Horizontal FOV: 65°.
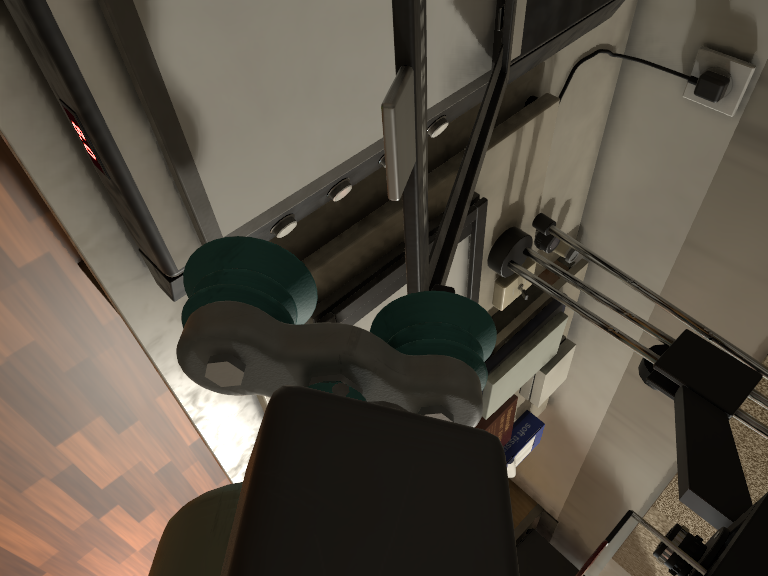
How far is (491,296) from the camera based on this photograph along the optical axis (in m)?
1.082

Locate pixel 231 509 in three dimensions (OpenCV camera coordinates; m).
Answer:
(-0.022, 0.032, 0.089)

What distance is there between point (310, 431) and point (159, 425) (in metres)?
1.990

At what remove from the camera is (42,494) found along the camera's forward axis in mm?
1701

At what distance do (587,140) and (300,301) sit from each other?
1065mm

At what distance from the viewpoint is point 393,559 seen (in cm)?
6.3

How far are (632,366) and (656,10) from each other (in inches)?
32.65

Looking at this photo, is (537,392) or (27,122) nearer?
(27,122)

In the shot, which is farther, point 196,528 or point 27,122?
point 27,122

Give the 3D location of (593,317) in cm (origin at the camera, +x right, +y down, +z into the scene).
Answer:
(30.7, 4.3, 89.2)

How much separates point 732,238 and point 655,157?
19.3cm

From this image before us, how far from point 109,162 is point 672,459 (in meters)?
1.558

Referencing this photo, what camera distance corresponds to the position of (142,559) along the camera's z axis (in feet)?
7.366

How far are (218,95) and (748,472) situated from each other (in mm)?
1421

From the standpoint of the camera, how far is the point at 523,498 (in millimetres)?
2375

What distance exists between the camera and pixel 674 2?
906mm

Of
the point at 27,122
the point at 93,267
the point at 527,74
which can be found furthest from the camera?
the point at 527,74

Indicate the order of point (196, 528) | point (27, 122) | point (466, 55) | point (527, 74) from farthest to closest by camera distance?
1. point (527, 74)
2. point (466, 55)
3. point (27, 122)
4. point (196, 528)

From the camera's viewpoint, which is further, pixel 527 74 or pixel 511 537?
pixel 527 74

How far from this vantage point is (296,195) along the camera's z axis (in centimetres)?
52.5

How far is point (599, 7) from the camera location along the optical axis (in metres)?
0.742

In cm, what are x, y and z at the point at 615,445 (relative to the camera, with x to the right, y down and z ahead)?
(65.3, 44.4, 171.4)

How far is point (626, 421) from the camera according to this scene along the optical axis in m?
1.608
